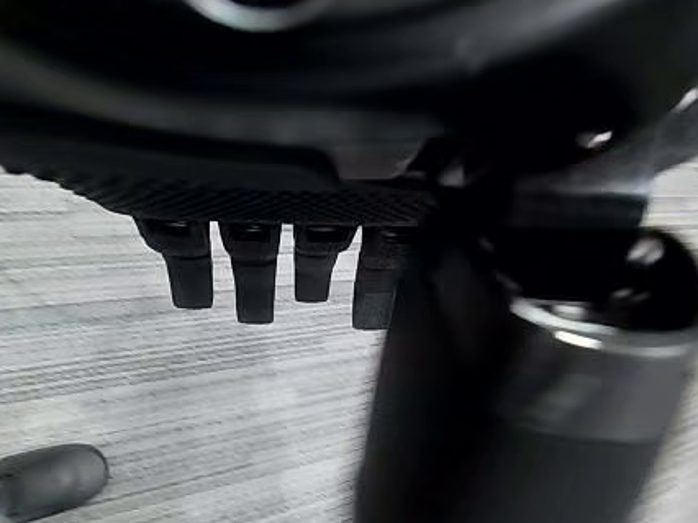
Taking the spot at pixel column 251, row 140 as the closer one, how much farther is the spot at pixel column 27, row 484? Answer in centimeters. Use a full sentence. The range offset of the spot at pixel column 27, row 484 beyond the spot at pixel column 251, row 140 is 37.8 centimetres.
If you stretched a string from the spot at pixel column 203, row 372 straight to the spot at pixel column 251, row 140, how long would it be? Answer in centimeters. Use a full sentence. Between the spot at pixel column 203, row 372 and the spot at pixel column 251, row 140, the distance is 54.3 centimetres.
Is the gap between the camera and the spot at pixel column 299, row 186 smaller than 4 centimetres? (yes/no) No.
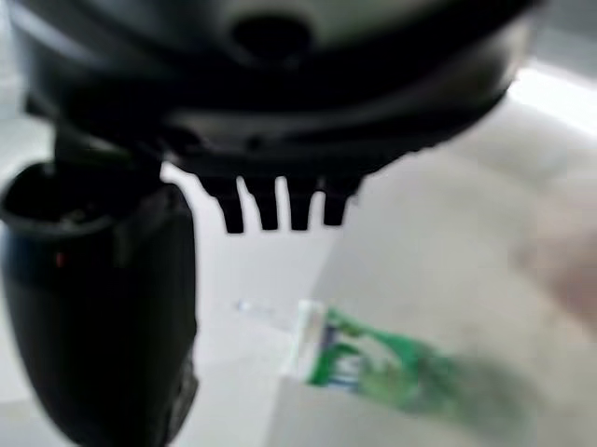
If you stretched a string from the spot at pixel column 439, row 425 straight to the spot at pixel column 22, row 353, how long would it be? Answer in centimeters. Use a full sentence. Between the spot at pixel column 439, row 425 and the spot at pixel column 22, row 353, the distance is 19.4 centimetres.
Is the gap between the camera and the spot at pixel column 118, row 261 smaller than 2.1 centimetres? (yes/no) No.
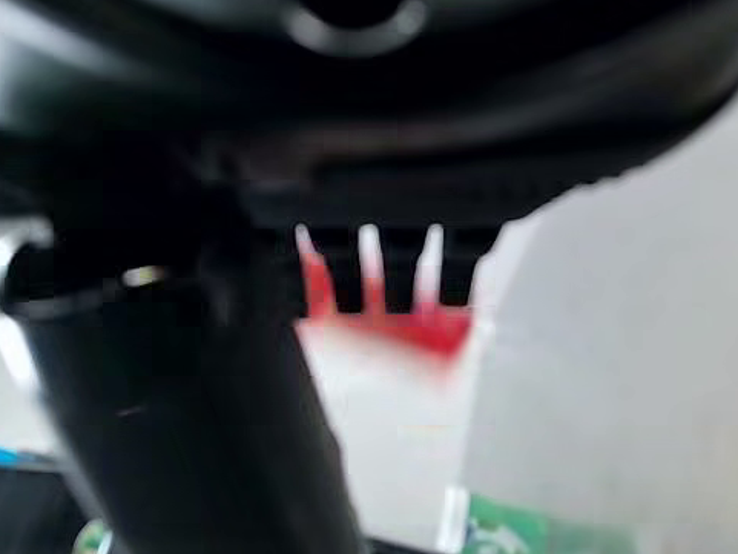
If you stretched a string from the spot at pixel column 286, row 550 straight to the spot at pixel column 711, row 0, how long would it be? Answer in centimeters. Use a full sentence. Between the spot at pixel column 286, row 550 and the spot at pixel column 711, row 0, the distance is 7.6 centimetres.
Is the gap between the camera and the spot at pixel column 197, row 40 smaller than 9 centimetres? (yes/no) Yes.
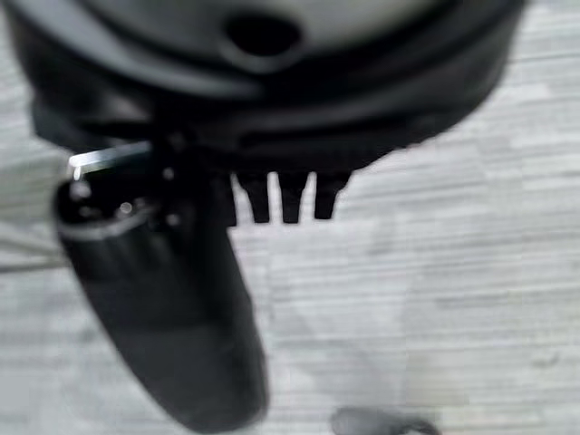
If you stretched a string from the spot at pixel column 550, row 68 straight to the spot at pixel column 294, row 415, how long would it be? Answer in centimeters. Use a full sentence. Between the spot at pixel column 550, row 68 and the spot at pixel column 294, row 415, the distance is 92.5 centimetres.
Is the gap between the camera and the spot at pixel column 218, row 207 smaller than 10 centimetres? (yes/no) Yes.
